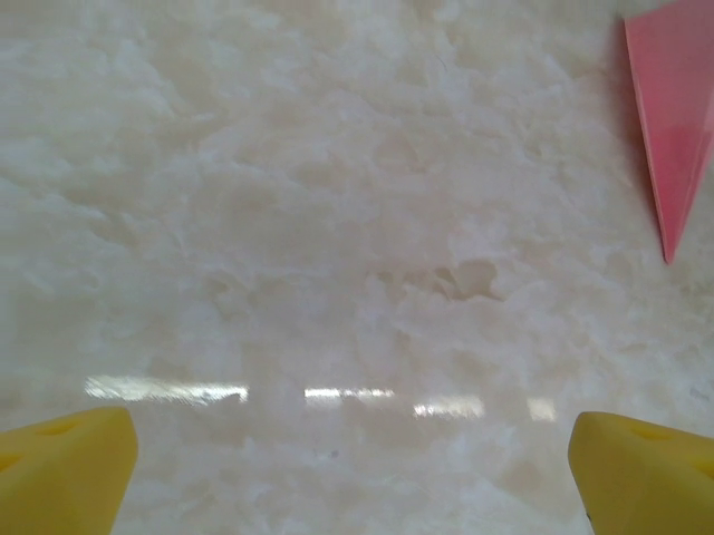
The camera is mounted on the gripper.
The nearer to the camera, of the paper plane @ (672, 112) and the spot at (98, 214), is the spot at (98, 214).
From the look of it, the spot at (153, 103) is 10 inches from the camera.
From the look of it, the spot at (543, 458) is 10 inches from the camera.
